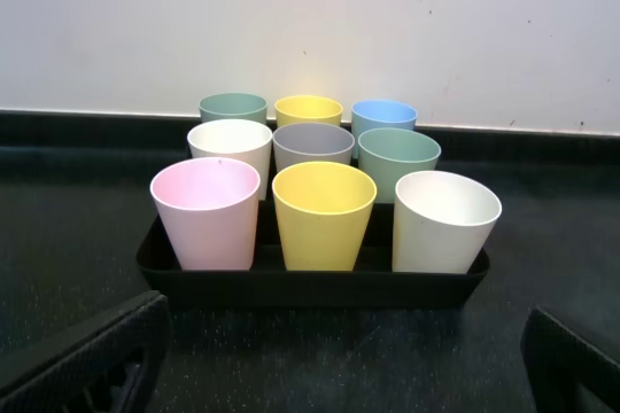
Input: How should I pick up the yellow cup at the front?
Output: Grip it gently by its sides and lift it straight up so it doesn't knock the cups around it.
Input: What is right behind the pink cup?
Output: A white cup is right behind the pink cup.
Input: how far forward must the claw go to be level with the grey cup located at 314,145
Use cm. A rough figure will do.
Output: Roughly 29 cm ahead of the tips.
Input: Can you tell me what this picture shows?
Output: Nine cups in pastel and bright colours stand in rows on a black tray, which rests on a dark speckled surface in front of a pale wall.
